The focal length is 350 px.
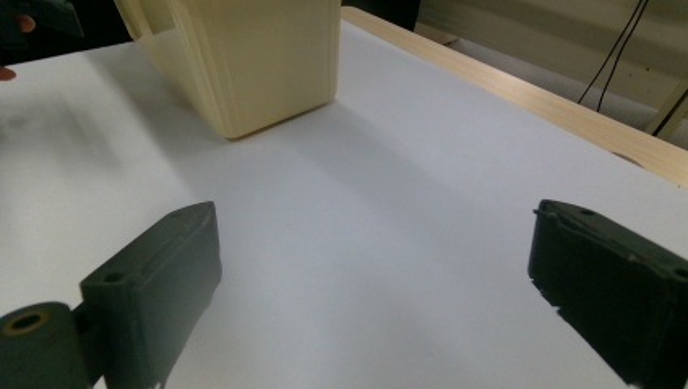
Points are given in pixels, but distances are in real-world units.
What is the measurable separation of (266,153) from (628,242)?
29.1 centimetres

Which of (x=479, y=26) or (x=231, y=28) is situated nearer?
(x=231, y=28)

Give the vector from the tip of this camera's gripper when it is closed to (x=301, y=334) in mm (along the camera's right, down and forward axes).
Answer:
(-34, 74, 95)

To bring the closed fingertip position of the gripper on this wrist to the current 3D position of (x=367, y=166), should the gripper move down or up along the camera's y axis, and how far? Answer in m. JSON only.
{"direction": "up", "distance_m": 0.034}

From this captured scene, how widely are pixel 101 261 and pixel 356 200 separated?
7.39 inches

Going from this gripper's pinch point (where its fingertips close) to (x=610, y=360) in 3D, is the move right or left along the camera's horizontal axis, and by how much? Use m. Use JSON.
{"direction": "right", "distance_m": 0.045}

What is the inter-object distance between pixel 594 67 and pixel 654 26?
18.5cm

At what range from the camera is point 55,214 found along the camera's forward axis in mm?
272

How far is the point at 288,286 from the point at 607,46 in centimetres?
141.6

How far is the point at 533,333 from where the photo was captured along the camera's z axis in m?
0.21

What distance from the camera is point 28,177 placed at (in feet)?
0.99

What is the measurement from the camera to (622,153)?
36.4cm

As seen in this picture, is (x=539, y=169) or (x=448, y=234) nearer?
(x=448, y=234)

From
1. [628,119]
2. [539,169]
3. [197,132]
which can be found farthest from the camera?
[628,119]

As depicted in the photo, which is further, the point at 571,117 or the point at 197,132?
the point at 571,117

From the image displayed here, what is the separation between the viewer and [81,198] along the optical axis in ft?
0.93

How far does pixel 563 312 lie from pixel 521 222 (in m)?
0.20

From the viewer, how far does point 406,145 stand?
1.093 feet

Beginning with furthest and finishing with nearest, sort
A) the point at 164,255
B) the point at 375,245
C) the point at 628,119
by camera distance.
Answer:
the point at 628,119 → the point at 375,245 → the point at 164,255

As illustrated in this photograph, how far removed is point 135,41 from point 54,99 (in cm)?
14.5

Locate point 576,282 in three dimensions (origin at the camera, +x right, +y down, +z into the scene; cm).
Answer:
(5.2, 1.9, 7.7)

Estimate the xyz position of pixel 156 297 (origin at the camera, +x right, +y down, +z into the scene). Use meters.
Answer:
(-0.034, 0.019, 0.064)

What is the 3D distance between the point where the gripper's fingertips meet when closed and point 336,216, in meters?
0.16

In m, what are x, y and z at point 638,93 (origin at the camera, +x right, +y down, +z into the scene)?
(0.978, -0.338, 1.154)

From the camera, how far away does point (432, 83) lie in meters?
0.41

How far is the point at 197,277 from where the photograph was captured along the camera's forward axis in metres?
0.08

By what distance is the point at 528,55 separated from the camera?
53.67 inches
